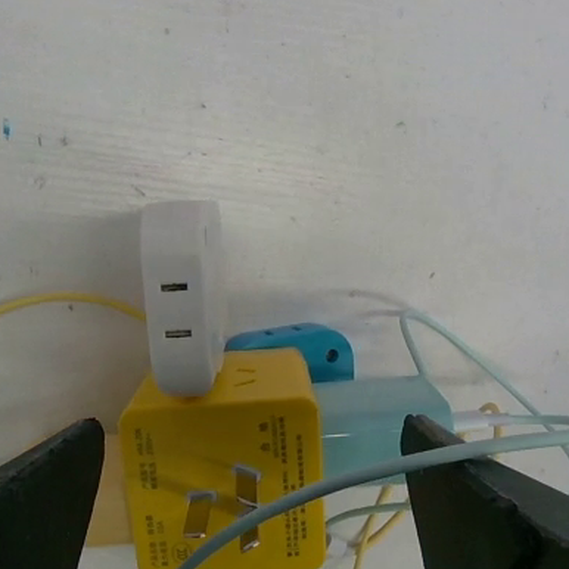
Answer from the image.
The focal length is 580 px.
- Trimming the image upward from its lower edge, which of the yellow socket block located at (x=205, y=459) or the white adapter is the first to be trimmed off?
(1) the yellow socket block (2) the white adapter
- (1)
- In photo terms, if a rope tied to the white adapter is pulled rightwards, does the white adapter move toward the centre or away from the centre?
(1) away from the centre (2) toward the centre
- (2)
